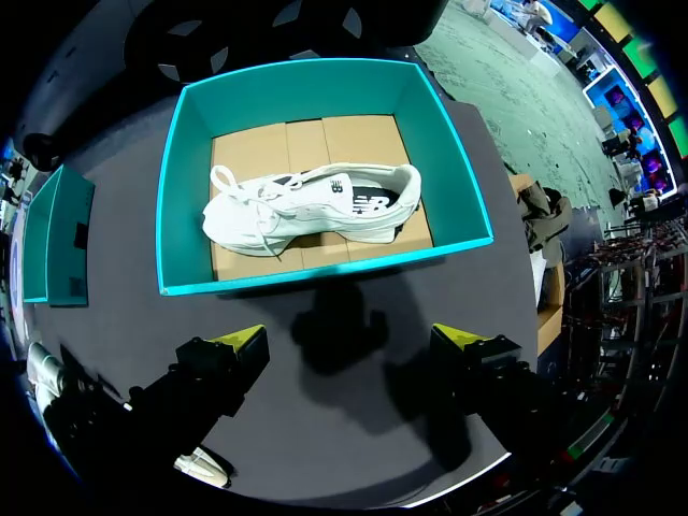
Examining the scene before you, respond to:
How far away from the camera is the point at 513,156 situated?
1.41m

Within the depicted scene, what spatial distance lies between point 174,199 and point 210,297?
16.1 cm

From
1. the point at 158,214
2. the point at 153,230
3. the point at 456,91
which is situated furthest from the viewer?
the point at 456,91

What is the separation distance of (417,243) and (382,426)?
321mm

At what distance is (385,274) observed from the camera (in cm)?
34.4

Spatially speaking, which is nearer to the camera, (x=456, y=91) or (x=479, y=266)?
(x=479, y=266)

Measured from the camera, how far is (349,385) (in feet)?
1.00

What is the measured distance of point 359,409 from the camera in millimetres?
300

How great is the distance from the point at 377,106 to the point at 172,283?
0.42 metres

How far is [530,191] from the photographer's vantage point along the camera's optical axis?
2.607 ft

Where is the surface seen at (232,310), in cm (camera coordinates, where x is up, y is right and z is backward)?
(-9.3, -17.4, -30.2)

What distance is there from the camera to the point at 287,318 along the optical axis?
1.025ft

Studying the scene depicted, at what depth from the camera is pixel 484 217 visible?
0.756 feet

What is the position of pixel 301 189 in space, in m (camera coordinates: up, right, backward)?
(0.066, -0.054, -0.250)

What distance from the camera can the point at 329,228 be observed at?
10.42 inches

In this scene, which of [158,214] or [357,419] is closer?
[158,214]

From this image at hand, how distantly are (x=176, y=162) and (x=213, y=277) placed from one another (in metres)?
0.18

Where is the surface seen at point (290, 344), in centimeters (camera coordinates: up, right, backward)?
(-14.2, -8.5, -30.6)

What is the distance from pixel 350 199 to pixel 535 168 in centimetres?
217.2

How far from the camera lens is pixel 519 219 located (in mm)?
414

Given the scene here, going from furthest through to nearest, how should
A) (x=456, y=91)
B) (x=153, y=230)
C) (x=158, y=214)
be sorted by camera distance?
(x=456, y=91) → (x=153, y=230) → (x=158, y=214)

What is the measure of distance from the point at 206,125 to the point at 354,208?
30.2 cm
